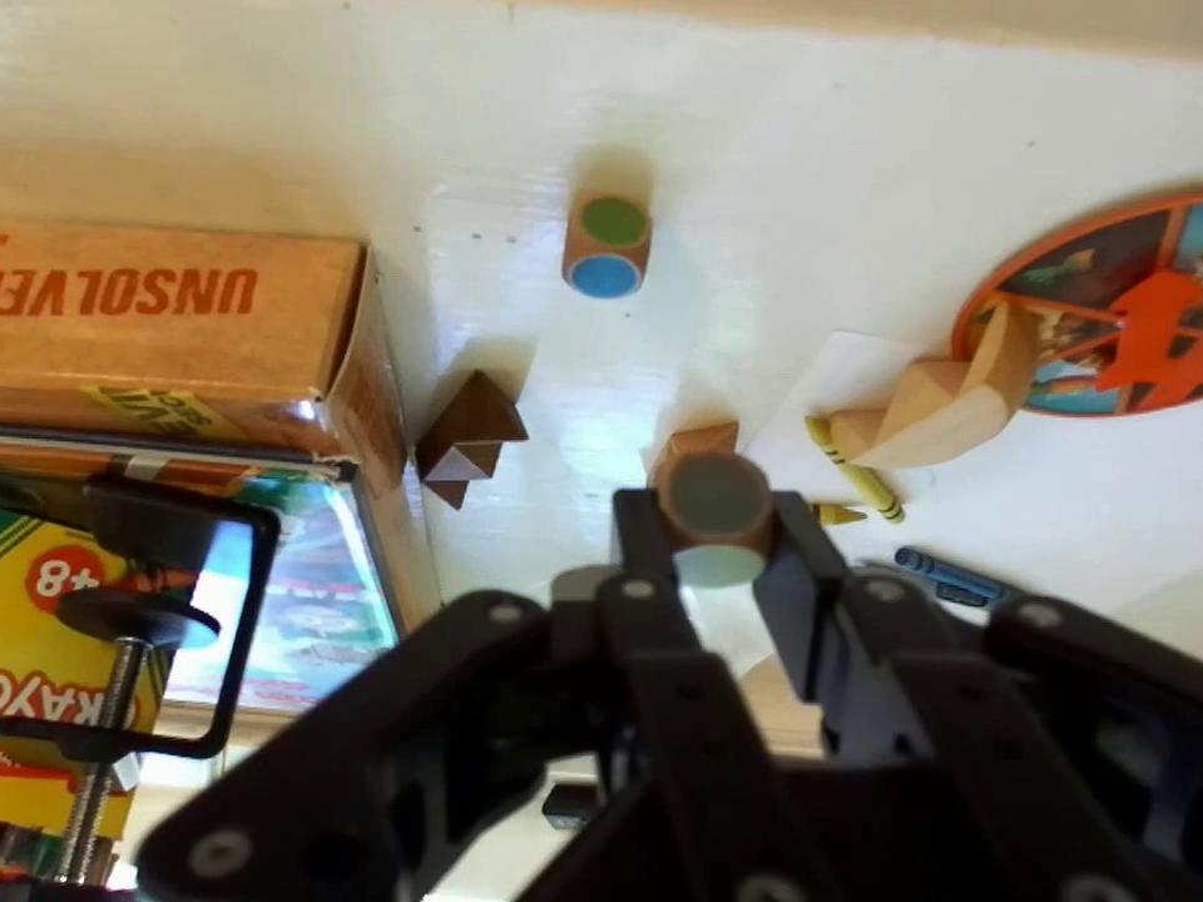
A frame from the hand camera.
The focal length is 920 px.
If this image were a map with north pointing down, which of the similar dotted stone seen at [608, 243] or the black clamp would lie further north?
A) the black clamp
B) the similar dotted stone
A
If this photo were flipped left-to-right, would the wooden stone seen at [716, 495] appear to the right or left of the dark brown faceted stone seen at [475, 437]?
A) right
B) left
B
The arm sets a ruler down so it separates the dark brown faceted stone seen at [475, 437] from the wooden stone seen at [716, 495]. Which side of the ruler is the wooden stone seen at [716, 495] on in the image, left or right?
A) left
B) right
B
If the robot kept only the left half of the image, would the black clamp still be visible?
A) yes
B) no
A
Which would a vertical shutter slit moving right-to-left across the frame expose first, the black clamp or the similar dotted stone seen at [608, 243]?
A) the black clamp
B) the similar dotted stone
B
If a portrait-mode effect kept the foreground crisp and blurred the background, which of the dark brown faceted stone seen at [475, 437] or the wooden stone seen at [716, 495] would end up blurrier?
A) the dark brown faceted stone
B) the wooden stone
A
